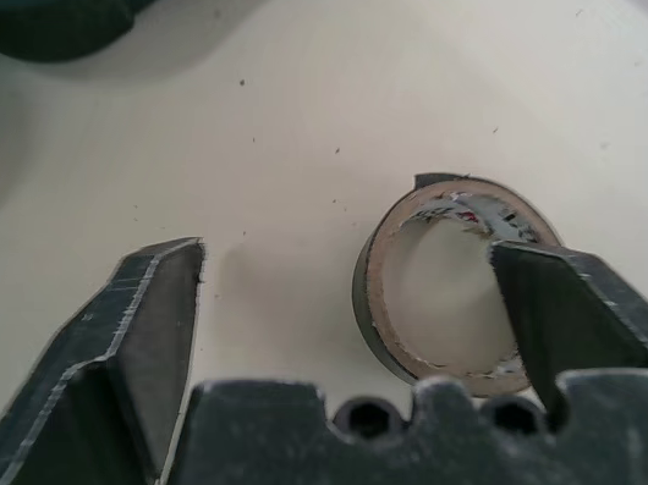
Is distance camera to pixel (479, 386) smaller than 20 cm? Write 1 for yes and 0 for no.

1

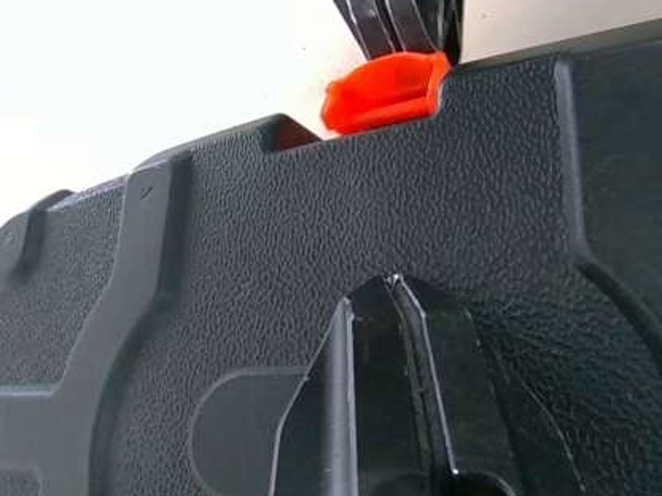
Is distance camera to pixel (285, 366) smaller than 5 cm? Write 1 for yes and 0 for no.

0

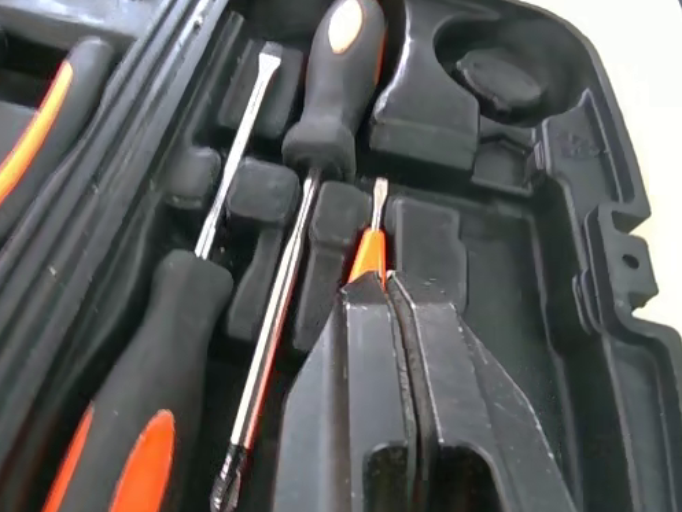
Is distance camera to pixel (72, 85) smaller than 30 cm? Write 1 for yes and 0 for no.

1

